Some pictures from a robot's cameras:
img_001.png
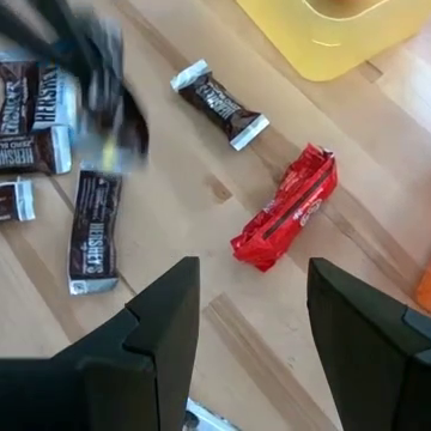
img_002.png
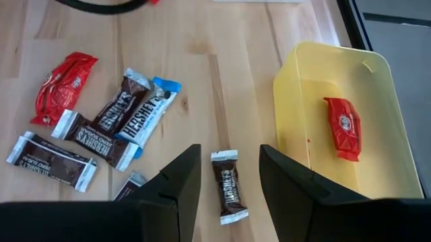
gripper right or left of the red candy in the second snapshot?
Left
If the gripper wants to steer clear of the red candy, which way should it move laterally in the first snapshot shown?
Left
